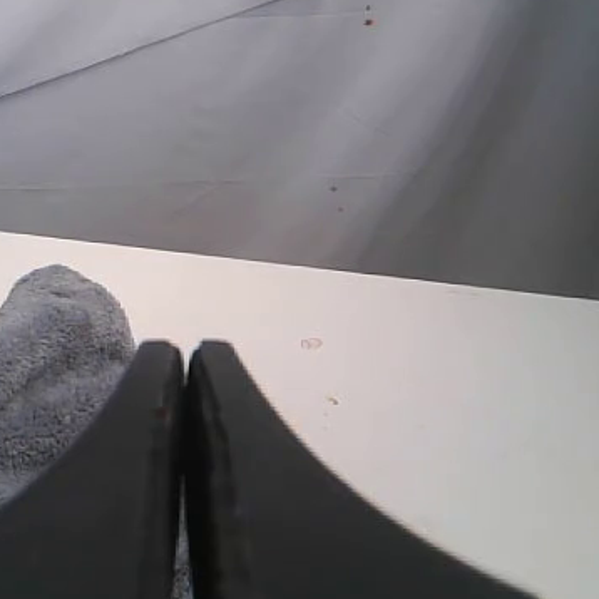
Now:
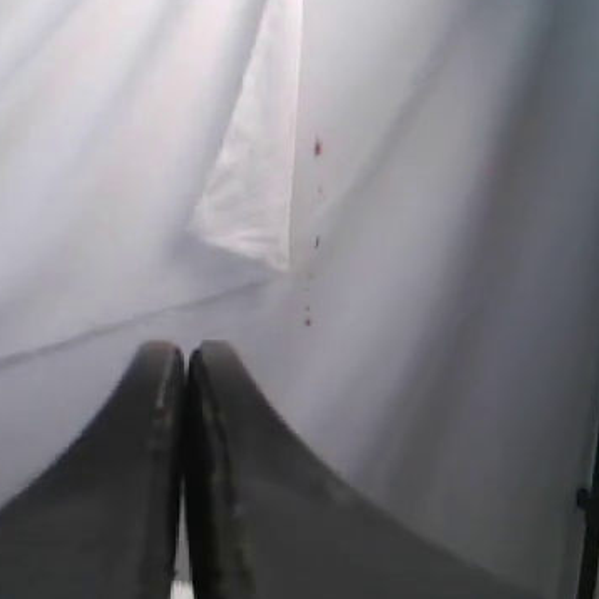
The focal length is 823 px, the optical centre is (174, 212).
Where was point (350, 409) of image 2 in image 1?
[410, 112]
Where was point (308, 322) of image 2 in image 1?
[369, 21]
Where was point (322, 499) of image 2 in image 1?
on the gripper
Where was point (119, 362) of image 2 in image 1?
[172, 75]
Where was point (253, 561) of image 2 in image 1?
on the gripper
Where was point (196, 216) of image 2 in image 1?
out of view
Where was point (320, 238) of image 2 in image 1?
out of view
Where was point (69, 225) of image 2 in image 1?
out of view
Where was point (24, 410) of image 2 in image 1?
[81, 127]
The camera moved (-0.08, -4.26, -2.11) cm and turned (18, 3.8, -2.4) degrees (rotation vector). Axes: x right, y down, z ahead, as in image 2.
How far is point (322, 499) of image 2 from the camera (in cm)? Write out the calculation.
Same point in image 1: it moves with the camera, so can't triangulate
Depth by eye ≈ 7.5 cm
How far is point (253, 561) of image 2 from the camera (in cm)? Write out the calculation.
Same point in image 1: it moves with the camera, so can't triangulate
Depth by eye ≈ 6.2 cm
